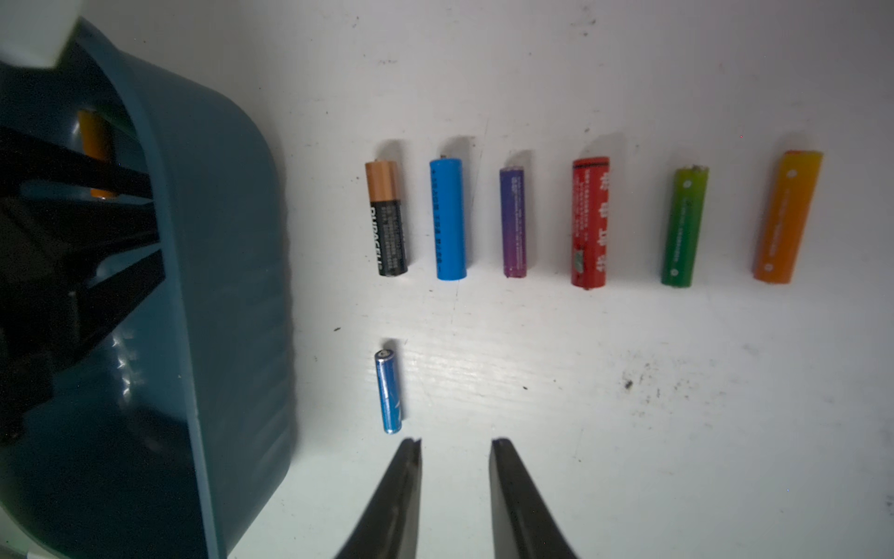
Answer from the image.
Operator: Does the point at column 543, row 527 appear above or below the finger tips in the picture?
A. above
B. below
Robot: B.
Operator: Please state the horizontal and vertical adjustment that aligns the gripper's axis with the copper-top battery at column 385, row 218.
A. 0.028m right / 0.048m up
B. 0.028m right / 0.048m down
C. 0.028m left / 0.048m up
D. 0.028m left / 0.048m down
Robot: C.
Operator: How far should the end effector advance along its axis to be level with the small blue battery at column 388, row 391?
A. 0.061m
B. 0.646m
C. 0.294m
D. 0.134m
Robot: A.
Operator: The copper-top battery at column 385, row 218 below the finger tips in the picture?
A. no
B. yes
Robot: A.
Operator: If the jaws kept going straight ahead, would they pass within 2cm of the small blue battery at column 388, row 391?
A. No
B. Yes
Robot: A.
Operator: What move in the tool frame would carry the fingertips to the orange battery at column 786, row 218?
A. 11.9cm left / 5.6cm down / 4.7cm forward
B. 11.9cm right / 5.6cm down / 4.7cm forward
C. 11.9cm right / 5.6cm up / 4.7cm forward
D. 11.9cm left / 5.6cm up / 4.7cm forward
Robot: C.
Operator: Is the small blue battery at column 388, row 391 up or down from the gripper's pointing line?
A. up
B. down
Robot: B.
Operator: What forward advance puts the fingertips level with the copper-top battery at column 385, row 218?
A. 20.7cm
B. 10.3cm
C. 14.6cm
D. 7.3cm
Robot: D.
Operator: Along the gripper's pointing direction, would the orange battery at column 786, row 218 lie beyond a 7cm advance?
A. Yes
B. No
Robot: B.
